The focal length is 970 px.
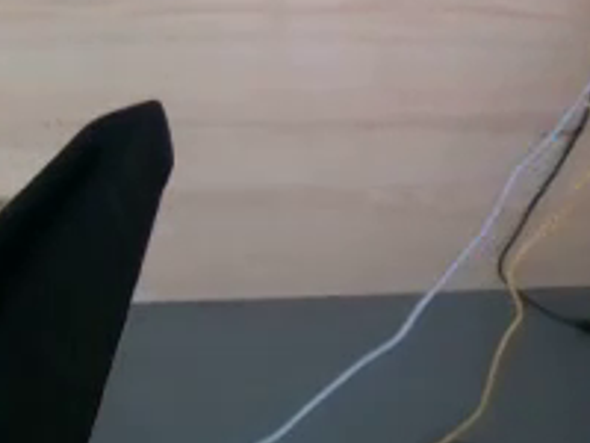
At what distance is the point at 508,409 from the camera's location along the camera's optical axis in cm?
117.1

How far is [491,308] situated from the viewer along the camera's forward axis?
124.7cm

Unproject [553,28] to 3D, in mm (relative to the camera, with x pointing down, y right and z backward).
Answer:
(-188, 252, -929)

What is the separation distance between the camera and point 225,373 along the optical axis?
4.097 feet

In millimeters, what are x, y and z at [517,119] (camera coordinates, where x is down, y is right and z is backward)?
(-108, 238, -1025)

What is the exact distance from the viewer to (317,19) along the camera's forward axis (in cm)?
94.4

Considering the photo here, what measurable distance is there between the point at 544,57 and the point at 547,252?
31.6 cm

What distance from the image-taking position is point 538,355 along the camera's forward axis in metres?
1.202

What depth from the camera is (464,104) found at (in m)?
1.016

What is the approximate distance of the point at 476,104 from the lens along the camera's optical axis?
101.4cm

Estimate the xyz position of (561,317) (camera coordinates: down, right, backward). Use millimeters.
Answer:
(124, 342, -1229)

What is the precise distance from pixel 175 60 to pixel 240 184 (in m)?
0.188

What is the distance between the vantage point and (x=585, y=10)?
0.909 m

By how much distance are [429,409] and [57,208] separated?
1114mm

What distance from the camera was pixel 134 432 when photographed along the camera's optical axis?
122.2 cm

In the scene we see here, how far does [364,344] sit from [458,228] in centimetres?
19.3
